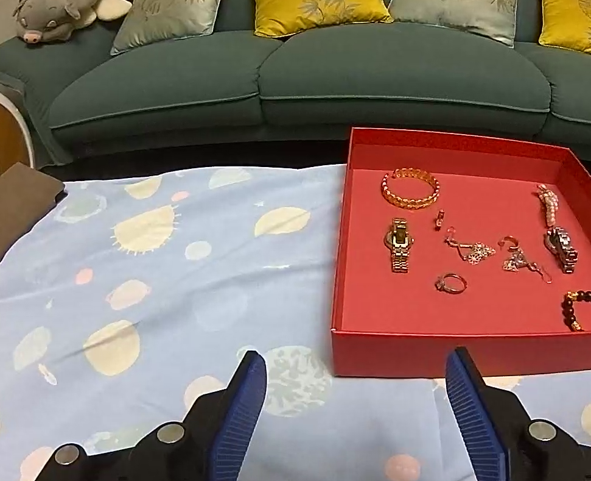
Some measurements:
[request] From the camera, how far is the spot at <84, 425>?
1) 202 millimeters
2) 94 millimeters
[reply] 1
[request] Where along the depth axis is the spot at <367, 409>, counting from the camera?
1) 295 millimeters
2) 199 millimeters
[reply] 2
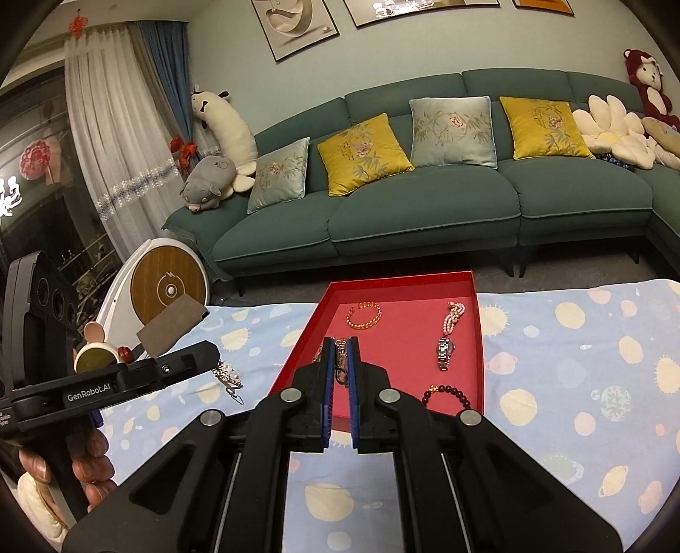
[request] From the camera, how far is the spot at <314, 376>?
1) 51 millimeters
2) 90 millimeters
[reply] 2
[request] Where along the depth axis is the spot at <307, 208>, counting from the camera?
1) 1126 millimeters
2) 732 millimeters
[reply] 1
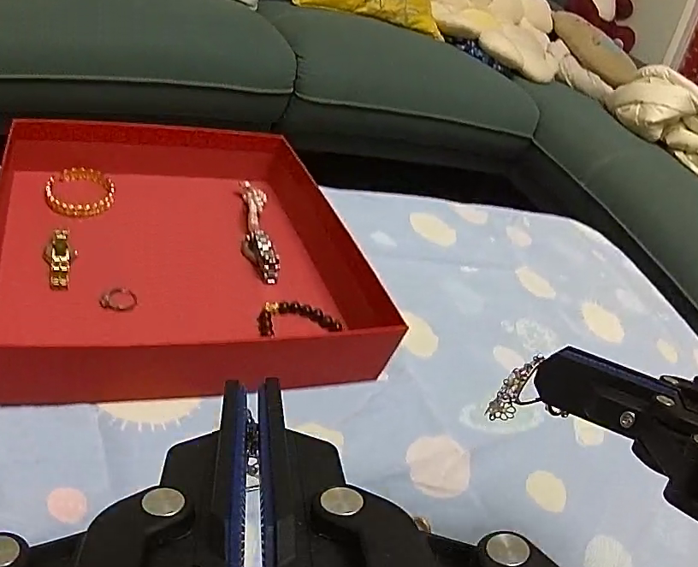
[request] From the camera, how far is the spot at <233, 201>?
1) 213 millimeters
2) 103 millimeters
3) 439 millimeters
[reply] 3
[request] Where along the depth axis is the spot at <23, 464>, counting from the camera?
1) 207 millimeters
2) 436 millimeters
3) 300 millimeters
[reply] 1
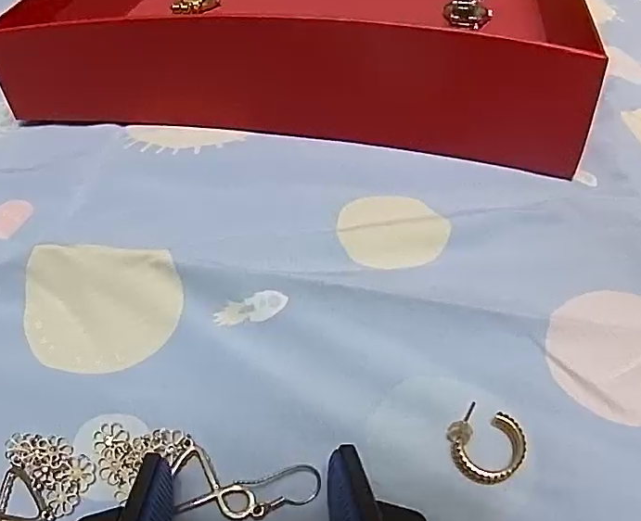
[request] From the camera, how far is the spot at <597, 331>?
1) 144 millimeters
2) 1040 millimeters
3) 278 millimeters
4) 538 millimeters
[reply] 1
[request] Where along the depth axis is the spot at <82, 447>, counting from the camera?
1) 277 millimeters
2) 188 millimeters
3) 127 millimeters
[reply] 3
